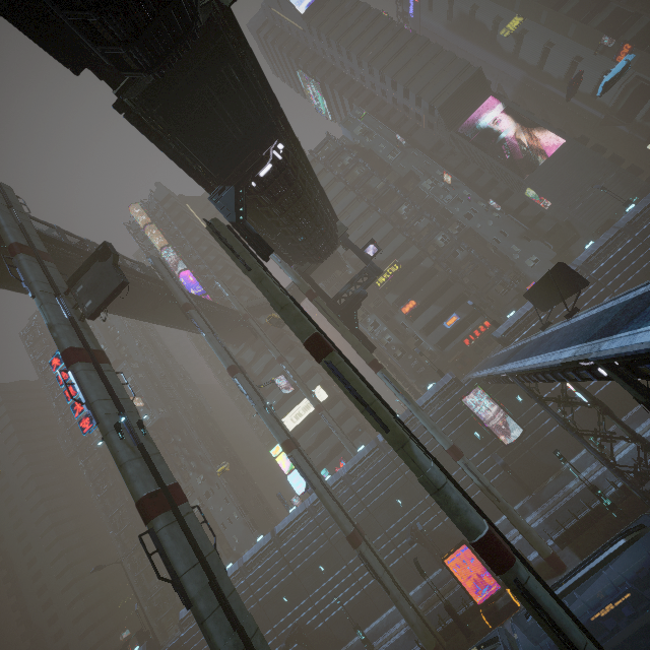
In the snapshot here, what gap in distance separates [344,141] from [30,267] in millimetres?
61086

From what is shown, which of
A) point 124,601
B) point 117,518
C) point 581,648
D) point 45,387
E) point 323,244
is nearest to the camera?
point 581,648

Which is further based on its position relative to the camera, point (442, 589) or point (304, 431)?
point (304, 431)

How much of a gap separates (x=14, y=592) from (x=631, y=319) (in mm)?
109119

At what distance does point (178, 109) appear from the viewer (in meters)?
13.3

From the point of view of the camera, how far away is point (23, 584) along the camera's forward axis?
67312mm

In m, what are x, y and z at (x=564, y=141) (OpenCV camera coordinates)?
(38.75, -29.70, 52.66)

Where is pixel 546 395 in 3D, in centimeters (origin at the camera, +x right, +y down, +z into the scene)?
(2371, 754, 3472)

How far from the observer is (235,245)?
50.3 ft

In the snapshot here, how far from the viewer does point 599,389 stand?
110ft

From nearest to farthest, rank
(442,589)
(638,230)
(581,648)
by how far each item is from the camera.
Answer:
1. (581,648)
2. (442,589)
3. (638,230)

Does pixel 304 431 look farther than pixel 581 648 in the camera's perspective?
Yes

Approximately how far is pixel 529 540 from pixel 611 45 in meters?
79.7

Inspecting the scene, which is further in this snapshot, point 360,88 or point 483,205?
point 360,88

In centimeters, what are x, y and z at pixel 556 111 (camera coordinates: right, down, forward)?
(4937, -4568, 6944)

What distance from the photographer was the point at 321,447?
2055 inches

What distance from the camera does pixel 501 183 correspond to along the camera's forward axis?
177ft

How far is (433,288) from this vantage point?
1951 inches

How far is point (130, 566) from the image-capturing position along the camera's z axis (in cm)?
5809

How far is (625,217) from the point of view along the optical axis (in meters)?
36.3

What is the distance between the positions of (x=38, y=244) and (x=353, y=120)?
58.5 m

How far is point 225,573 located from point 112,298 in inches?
623

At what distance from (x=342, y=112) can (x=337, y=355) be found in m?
75.8
